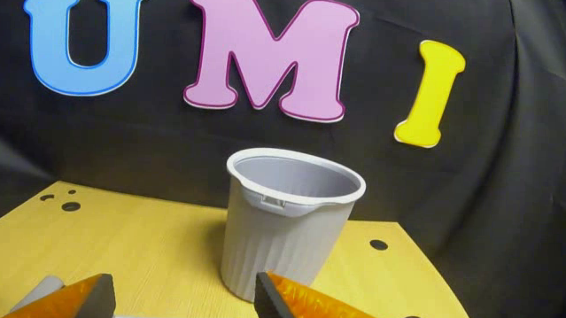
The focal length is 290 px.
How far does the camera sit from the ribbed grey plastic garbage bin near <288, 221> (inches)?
Roughly 13.8 in.
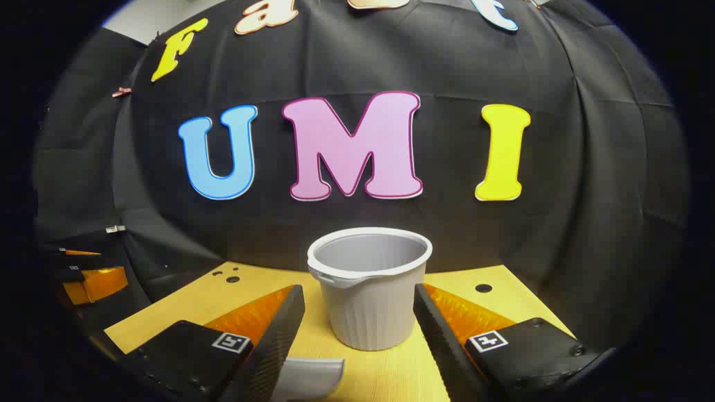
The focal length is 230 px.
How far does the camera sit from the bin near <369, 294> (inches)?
Roughly 11.1 in.
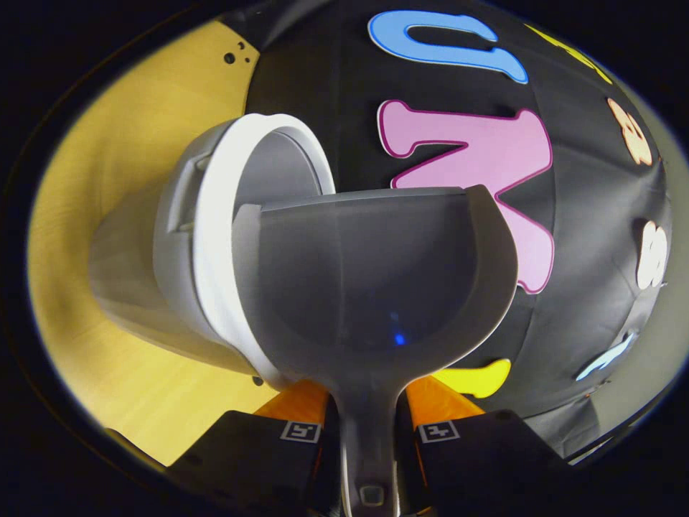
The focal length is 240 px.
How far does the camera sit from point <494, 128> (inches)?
Roughly 8.4 in.
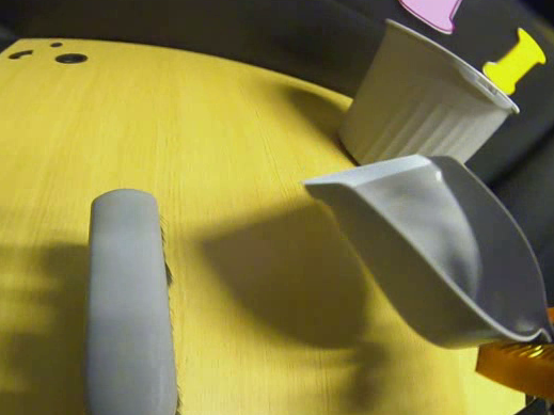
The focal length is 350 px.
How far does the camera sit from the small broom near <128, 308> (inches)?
Roughly 4.3 in.
